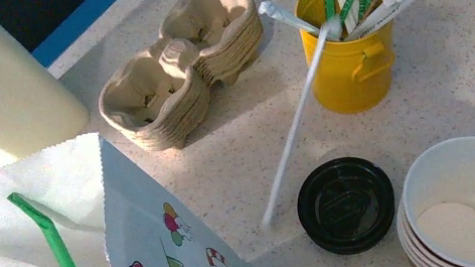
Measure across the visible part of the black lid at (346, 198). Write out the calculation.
Physical size ≈ 9.2 cm
Edges: (346, 157), (346, 254)
Size in pixels = 254 − 157 = 97 px
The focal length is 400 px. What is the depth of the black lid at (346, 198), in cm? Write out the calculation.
Distance from the camera = focal length × physical size ÷ size in pixels = 400 × 9.2 ÷ 97 = 37.9 cm
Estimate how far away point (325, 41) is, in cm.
35.5
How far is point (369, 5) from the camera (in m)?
0.38
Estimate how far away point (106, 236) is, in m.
0.14
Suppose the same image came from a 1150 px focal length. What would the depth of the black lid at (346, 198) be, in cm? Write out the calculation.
Distance from the camera = focal length × physical size ÷ size in pixels = 1150 × 9.2 ÷ 97 = 109.1 cm
